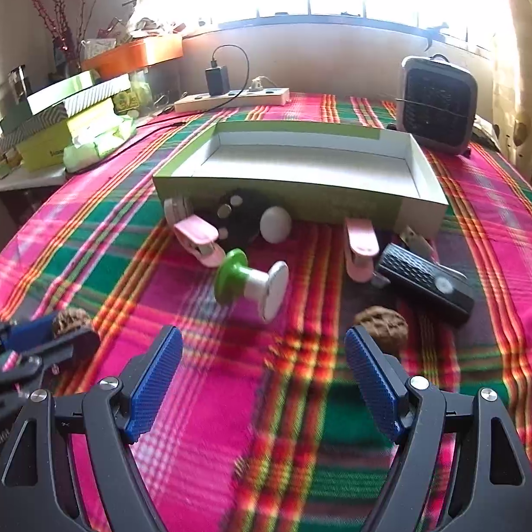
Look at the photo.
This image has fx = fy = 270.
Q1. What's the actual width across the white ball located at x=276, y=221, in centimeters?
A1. roughly 2.1 cm

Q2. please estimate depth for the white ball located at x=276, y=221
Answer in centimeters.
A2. About 17.7 cm from the camera.

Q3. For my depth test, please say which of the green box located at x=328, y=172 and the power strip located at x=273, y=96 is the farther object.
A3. Looks like the power strip.

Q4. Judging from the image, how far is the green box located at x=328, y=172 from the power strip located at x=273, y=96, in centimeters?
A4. Approximately 30.9 cm.

